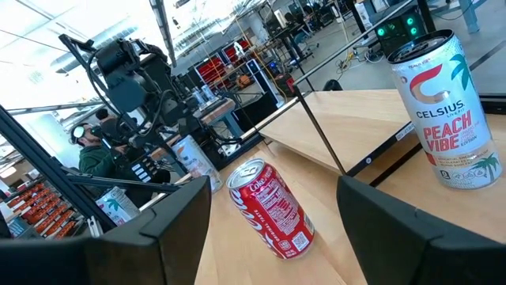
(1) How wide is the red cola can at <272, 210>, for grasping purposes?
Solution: 0.060 meters.
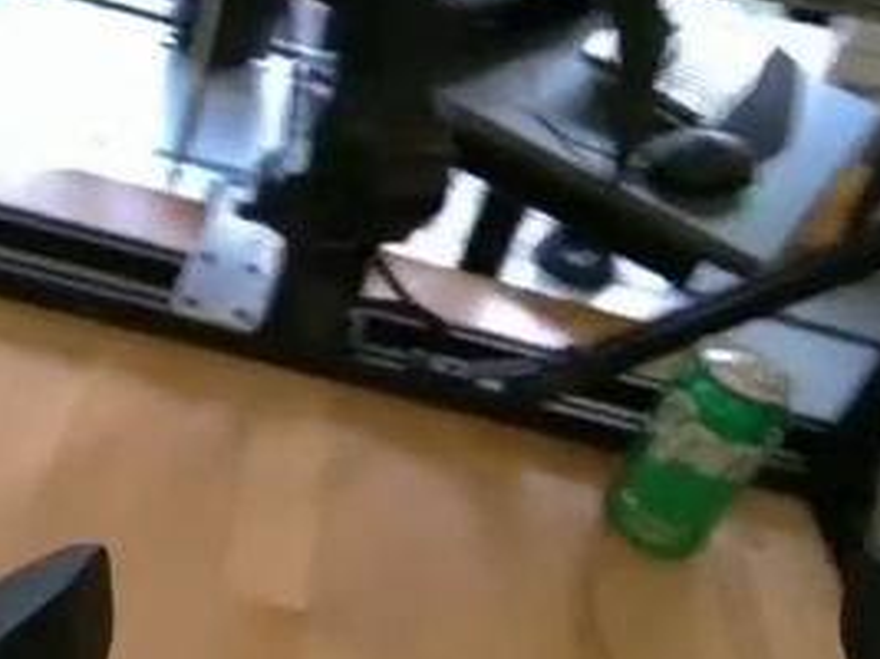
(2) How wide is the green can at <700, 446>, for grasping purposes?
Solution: 0.060 meters.
